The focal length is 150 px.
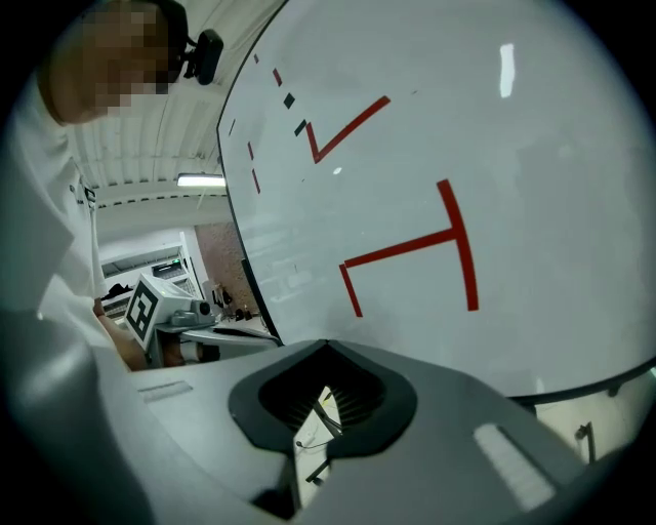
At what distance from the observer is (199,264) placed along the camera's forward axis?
4656mm

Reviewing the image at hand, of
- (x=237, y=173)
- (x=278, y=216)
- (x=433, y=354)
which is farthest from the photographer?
(x=237, y=173)

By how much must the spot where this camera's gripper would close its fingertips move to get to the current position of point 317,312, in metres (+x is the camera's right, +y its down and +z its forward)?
(-0.014, 0.041, 0.174)

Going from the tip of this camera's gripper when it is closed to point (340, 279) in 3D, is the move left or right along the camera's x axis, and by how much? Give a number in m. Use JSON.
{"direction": "right", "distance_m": 0.025}

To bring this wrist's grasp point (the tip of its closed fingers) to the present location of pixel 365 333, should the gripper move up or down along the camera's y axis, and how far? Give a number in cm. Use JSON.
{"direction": "down", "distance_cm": 5.3}

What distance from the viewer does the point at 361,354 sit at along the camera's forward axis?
8.3 cm

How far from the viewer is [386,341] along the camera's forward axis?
191 mm

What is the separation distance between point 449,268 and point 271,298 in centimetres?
41.4

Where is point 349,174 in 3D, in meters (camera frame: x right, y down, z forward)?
(0.024, -0.100, 0.162)

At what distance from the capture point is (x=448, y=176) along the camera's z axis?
10.0 centimetres

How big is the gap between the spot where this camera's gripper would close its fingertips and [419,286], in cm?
11.2

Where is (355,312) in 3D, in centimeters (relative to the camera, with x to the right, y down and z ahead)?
(3.9, 7.3, 21.6)

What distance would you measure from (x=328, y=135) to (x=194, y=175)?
2085 mm

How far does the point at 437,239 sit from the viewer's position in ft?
0.403

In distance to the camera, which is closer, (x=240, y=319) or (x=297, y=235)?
(x=297, y=235)

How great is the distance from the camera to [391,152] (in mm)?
125

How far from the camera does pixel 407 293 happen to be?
0.513 feet

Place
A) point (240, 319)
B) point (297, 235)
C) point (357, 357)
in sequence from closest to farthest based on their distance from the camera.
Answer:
point (357, 357) → point (297, 235) → point (240, 319)

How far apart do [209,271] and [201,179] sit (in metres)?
4.740

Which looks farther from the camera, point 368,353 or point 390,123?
point 390,123

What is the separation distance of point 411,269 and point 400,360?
0.333 ft

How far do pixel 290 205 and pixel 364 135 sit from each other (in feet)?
0.513

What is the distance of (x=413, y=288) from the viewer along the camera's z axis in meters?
0.150

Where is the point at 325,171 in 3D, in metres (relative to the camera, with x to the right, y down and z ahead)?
(-0.004, -0.116, 0.181)

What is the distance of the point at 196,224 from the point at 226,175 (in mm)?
2885

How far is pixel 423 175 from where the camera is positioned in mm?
114

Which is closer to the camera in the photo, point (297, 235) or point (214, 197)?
point (297, 235)
